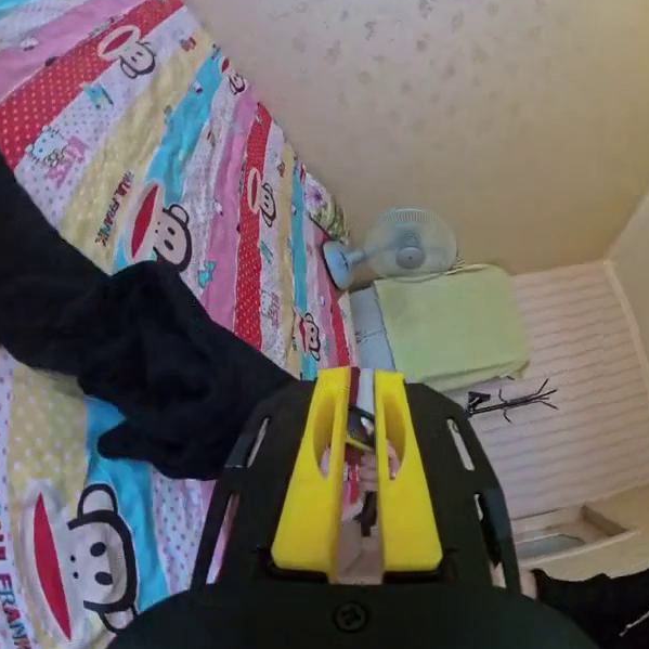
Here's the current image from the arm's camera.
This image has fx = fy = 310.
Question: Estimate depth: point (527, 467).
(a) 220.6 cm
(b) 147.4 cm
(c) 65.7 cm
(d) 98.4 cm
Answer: a

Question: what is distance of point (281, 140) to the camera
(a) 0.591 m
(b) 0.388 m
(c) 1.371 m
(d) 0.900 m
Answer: c

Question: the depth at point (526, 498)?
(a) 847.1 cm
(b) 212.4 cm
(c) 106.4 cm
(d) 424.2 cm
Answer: b

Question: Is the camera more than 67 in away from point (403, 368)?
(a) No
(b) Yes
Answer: b

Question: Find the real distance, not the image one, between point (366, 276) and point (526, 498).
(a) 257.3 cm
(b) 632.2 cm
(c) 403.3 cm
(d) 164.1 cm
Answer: a

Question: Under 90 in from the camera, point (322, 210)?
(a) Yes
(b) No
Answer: a

